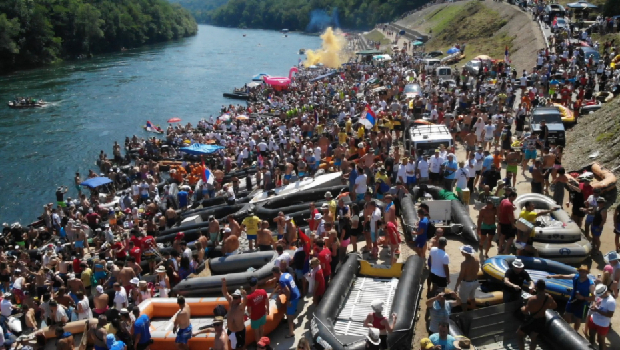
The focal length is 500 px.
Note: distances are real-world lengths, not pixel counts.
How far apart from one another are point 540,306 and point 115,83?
55.6 m

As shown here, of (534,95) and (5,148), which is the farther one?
(5,148)

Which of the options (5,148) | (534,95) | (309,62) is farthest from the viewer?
(309,62)

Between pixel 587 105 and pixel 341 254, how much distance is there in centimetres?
1430

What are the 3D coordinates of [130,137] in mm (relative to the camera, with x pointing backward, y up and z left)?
(-35562, 2637, 12689)

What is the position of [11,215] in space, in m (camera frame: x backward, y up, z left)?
(-23.47, -1.90, 13.91)

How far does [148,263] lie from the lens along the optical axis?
14.0m

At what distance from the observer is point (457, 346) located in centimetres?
678

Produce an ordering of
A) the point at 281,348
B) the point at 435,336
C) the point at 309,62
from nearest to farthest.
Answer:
the point at 435,336, the point at 281,348, the point at 309,62

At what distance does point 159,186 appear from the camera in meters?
22.7

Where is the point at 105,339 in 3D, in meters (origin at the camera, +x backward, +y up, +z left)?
(-8.48, -2.77, 3.44)

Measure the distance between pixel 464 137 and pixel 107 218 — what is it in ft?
46.2

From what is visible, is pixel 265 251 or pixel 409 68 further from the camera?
pixel 409 68

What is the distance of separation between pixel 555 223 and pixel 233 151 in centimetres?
1787

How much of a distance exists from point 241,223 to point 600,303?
33.1 ft

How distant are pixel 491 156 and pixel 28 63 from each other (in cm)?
6610

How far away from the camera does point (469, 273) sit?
331 inches

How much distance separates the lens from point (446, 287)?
355 inches

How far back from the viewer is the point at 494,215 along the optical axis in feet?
34.5

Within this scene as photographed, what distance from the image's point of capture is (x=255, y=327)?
8562mm

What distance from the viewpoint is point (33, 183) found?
2764 cm

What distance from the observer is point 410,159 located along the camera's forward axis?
1462 centimetres

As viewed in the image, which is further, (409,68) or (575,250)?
(409,68)
